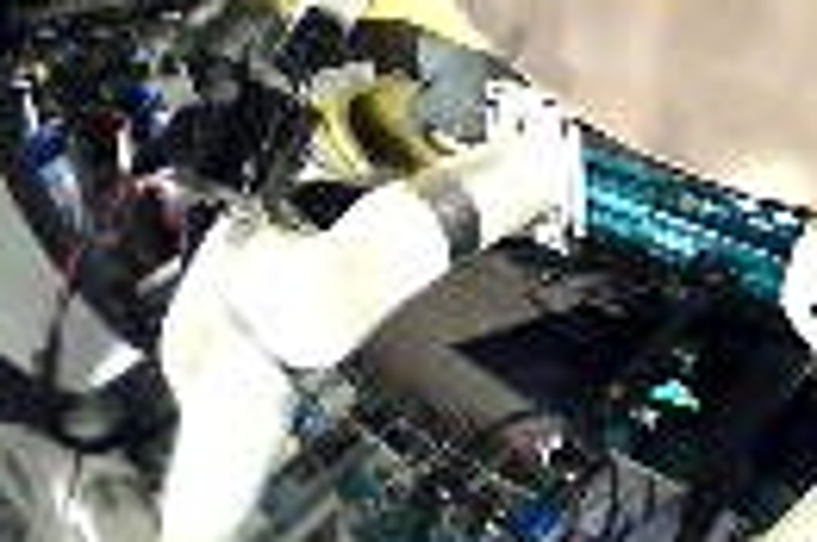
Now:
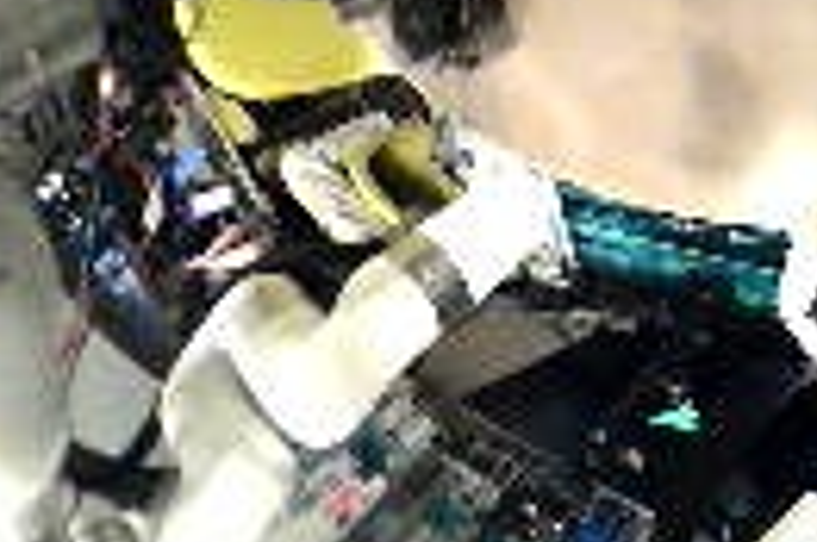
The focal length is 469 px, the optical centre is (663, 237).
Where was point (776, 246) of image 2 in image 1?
[790, 232]
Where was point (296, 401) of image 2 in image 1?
[296, 324]
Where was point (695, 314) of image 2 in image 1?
[697, 291]
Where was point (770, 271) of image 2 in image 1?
[777, 258]
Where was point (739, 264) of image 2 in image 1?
[746, 248]
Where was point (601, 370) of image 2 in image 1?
[591, 339]
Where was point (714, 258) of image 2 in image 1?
[725, 239]
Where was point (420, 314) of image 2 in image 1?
[434, 248]
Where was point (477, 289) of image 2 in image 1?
[486, 235]
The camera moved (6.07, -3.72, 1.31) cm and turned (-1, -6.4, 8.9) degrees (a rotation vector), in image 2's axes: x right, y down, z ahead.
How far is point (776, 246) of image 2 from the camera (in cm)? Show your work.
Match in image 1: (790, 232)
Lens distortion: small
Corrected for the turn = (790, 232) rotated by (1, 6.4, -8.9) degrees = (845, 199)
Parallax in x = 845 - 776 = 69 px
Pixels from centre = 845 - 663 = 182 px
Depth = (focal length × move right - pixels from centre × move ahead) / parallax = (469 × 6.07 - 182 × 1.31) / 69 = (2846.83 - 238.42) / 69 = 2608.41 / 69 = 37.8 cm
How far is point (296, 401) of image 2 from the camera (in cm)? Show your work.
Match in image 1: (296, 324)
Lens distortion: too large to triangulate
Depth ≈ 29.0 cm
